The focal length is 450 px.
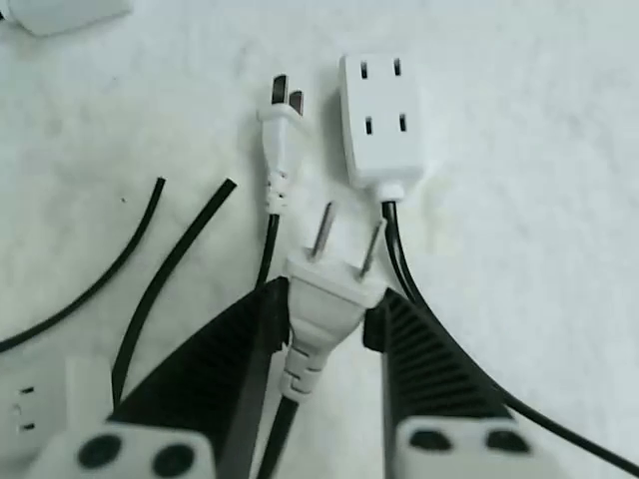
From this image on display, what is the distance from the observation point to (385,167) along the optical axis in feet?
0.512

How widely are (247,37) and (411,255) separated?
0.380 feet

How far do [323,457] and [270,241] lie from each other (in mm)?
79

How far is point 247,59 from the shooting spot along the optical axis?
19.3 centimetres

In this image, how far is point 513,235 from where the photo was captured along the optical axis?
16.5 cm

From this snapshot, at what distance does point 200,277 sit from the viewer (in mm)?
177

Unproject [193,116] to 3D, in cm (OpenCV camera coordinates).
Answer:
(-5.1, -4.9, 19.1)

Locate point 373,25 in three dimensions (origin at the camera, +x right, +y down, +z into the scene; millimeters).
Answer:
(25, -86, 188)

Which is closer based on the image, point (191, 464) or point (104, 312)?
point (191, 464)

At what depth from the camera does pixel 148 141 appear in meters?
0.191

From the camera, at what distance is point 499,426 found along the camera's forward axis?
0.078 m

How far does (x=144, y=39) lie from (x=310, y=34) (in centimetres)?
7.4

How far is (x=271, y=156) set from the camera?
163 millimetres

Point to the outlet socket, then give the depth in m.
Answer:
(380, 124), 0.159 m

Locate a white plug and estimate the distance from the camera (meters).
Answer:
(321, 284), 0.121 meters

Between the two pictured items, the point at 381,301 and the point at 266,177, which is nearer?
the point at 381,301

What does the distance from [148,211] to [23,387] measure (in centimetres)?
7.5

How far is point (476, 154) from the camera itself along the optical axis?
172 mm

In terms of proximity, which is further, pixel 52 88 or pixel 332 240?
pixel 52 88
